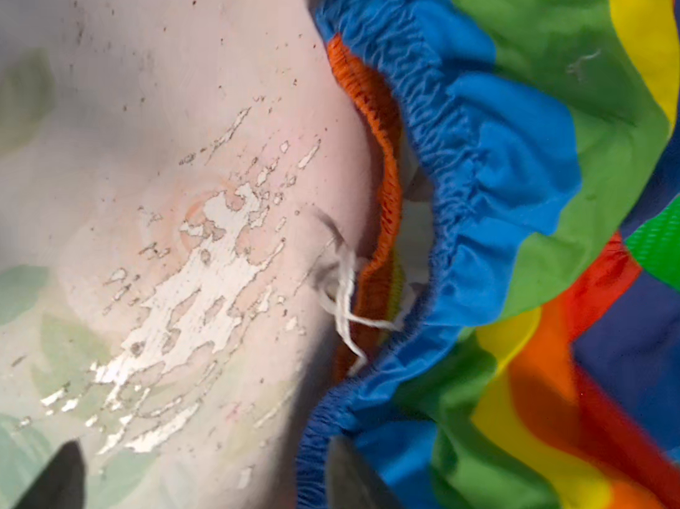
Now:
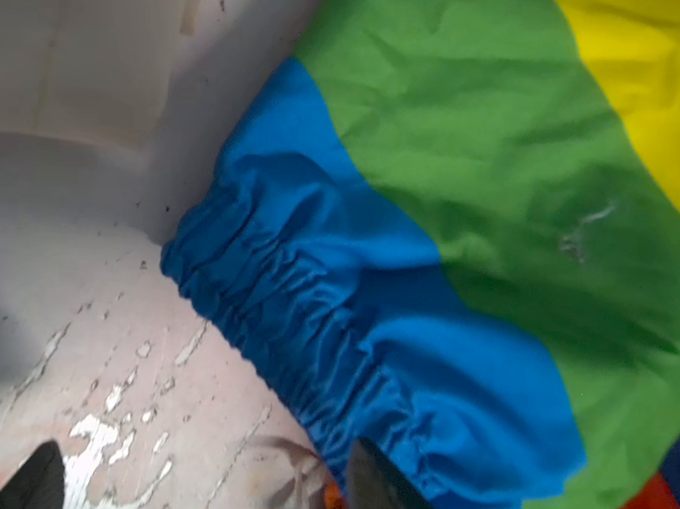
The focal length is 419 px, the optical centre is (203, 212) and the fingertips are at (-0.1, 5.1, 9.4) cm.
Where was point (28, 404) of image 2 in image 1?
[219, 158]
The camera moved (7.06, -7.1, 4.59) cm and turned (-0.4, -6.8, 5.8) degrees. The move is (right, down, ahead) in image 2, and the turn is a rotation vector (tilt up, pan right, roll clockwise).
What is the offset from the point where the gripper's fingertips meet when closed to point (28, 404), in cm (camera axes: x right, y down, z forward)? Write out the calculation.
Same point in image 1: (219, 158)
Lens distortion: small
Corrected for the turn = (219, 158) rotated by (0.4, 6.8, -5.8) degrees = (263, 151)
Disparity in y = 151 − 404 = -253 px
Pixels from centre = 151 − 212 = -61 px
Depth = (focal length × move down − pixels from centre × move ahead) ÷ disparity = (419 × (-7.1) − (-61) × 4.59) ÷ (-253) = (-2974.9 − (-279.99)) ÷ (-253) = -2694.91 ÷ (-253) = 10.7 cm
Right of the camera ≈ -4.4 cm
Down from the camera ≈ 4.5 cm
Offset = (right, down, depth) − fingertips = (-4.4, 4.5, 10.7) − (-0.1, 5.1, 9.4) = (-4.3, -0.6, 1.3) cm
Between the fingers? maybe
